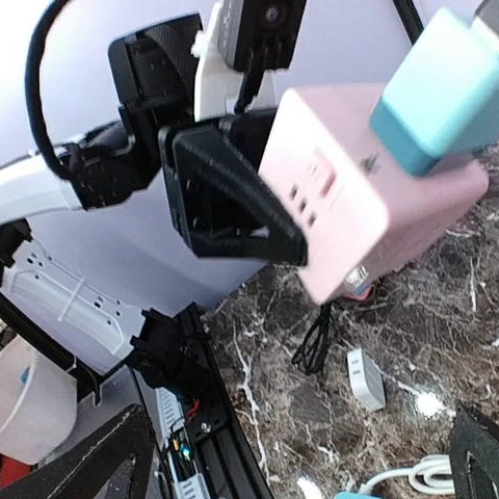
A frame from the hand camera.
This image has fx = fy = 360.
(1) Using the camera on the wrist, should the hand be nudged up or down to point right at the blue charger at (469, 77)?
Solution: As shown by the wrist cam, the gripper reaches the blue charger at (469, 77) in aim by moving up.
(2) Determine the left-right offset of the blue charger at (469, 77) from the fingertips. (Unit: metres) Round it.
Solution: The horizontal offset in the image from the tool tip to the blue charger at (469, 77) is 0.04 m to the right.
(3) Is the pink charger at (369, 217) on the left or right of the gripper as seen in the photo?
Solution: In this image, the pink charger at (369, 217) sits on the gripper's right.
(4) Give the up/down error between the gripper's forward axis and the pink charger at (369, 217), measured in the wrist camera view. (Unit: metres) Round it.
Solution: In the end effector frame, the vertical misalignment between the approach axis and the pink charger at (369, 217) is 0.05 m up.
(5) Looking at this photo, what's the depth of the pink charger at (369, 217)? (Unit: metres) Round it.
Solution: The range from the camera to the pink charger at (369, 217) is 0.10 m.
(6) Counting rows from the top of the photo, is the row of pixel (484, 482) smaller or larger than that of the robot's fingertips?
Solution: The row number is larger for pixel (484, 482).
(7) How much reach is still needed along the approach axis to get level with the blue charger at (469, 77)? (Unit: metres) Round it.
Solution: In the gripper's forward direction, the gap from the tips to the blue charger at (469, 77) measures 0.02 m.
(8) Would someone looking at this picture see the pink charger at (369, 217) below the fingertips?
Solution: No.
